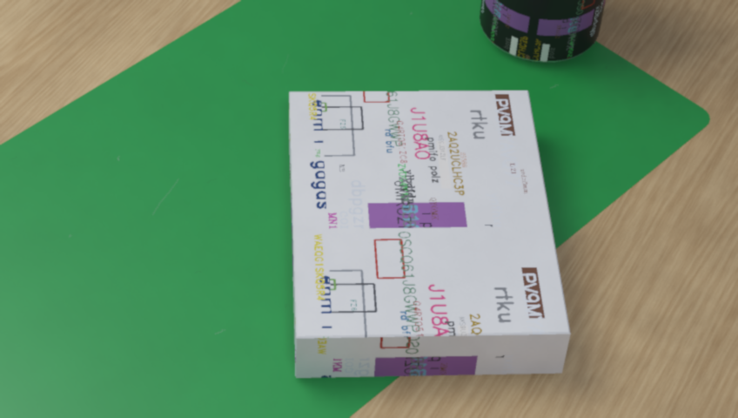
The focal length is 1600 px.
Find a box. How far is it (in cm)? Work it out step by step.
Location: (421, 236)
Edges: (291, 235), (551, 230)
Span in pixels = √((551 − 291)² + (235 − 230)²) = 260 px
Physical span ≈ 13.4 cm
Distance from the camera = focal length × physical span ÷ span in pixels = 1600 × 13.4 ÷ 260 = 82.5 cm
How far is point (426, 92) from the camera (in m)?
0.90
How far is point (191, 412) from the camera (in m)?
0.78
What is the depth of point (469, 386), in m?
0.80
